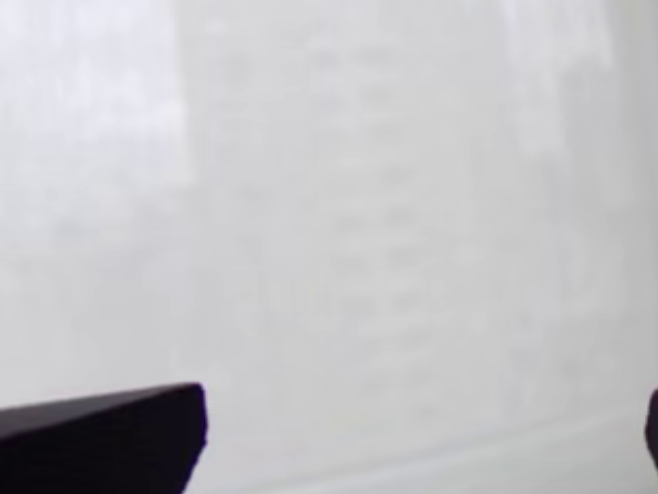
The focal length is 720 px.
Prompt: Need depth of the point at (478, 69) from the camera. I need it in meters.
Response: I'd estimate 0.627 m.

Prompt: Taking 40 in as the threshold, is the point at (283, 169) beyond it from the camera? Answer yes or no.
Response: no

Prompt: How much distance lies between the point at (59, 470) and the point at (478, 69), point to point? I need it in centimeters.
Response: They're about 60.7 cm apart.

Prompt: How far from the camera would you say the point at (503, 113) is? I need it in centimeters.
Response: Somewhere near 63.1 cm.

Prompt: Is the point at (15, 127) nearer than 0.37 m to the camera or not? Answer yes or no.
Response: no

